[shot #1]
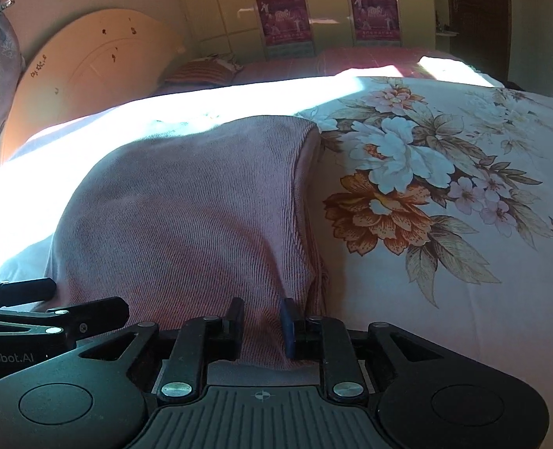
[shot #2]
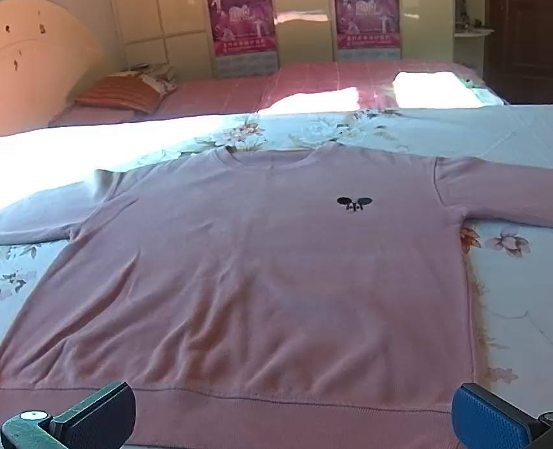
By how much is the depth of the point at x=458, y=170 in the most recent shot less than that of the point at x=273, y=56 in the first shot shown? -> 1.528 m.
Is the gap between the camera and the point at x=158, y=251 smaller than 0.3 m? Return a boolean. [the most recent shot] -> False
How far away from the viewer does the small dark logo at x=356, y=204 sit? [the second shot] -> ~0.595 m.
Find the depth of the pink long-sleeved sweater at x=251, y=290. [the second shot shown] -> ~0.473 m.
